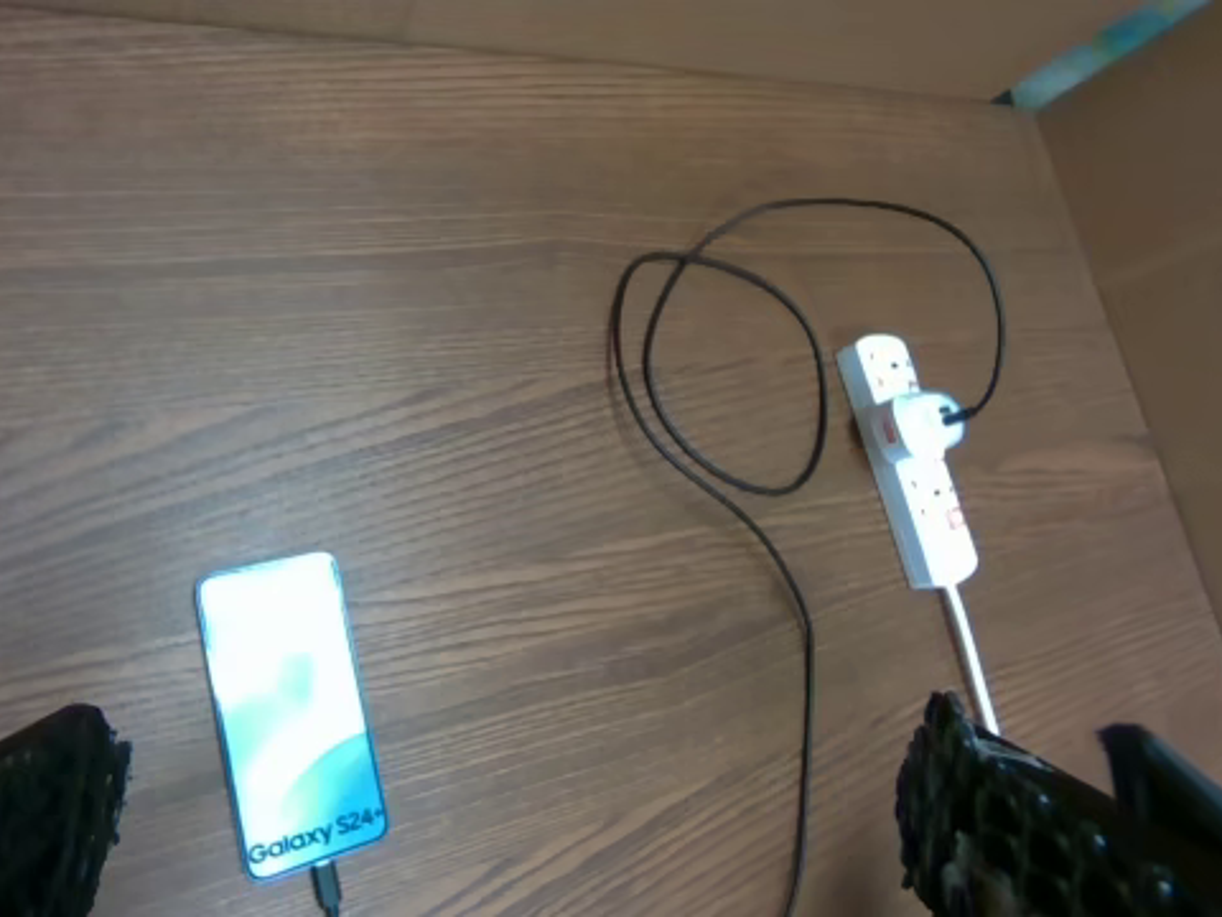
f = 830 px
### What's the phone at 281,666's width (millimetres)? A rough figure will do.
74 mm or so.

